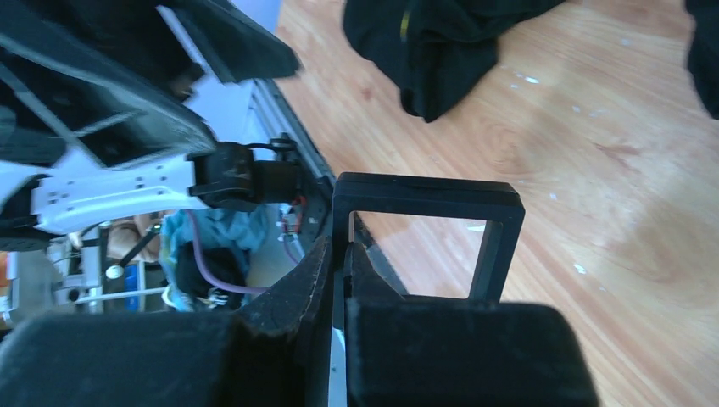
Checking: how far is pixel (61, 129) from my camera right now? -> 0.170 m.
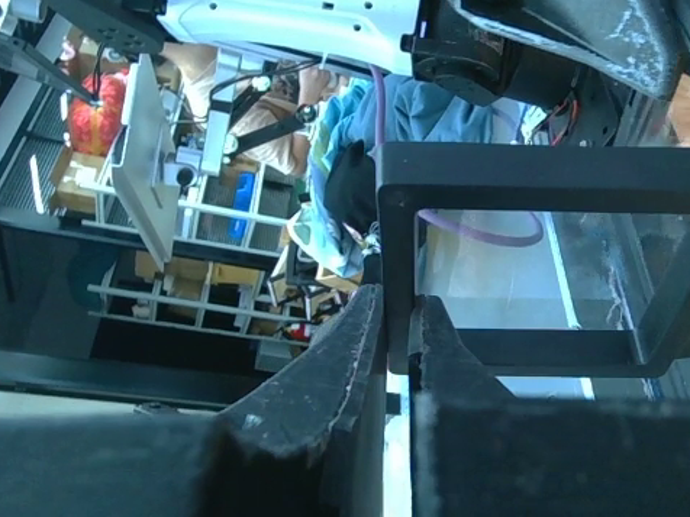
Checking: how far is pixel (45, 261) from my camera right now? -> 4.708 m.
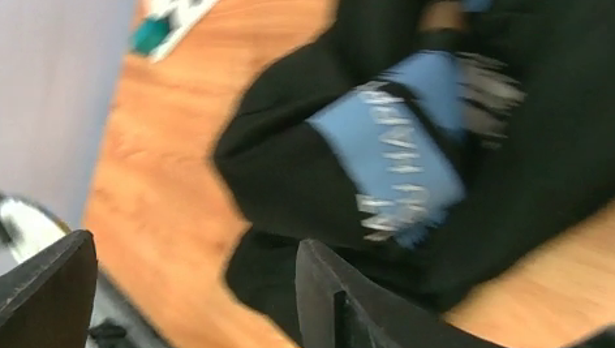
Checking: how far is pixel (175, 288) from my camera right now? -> 0.558 m.
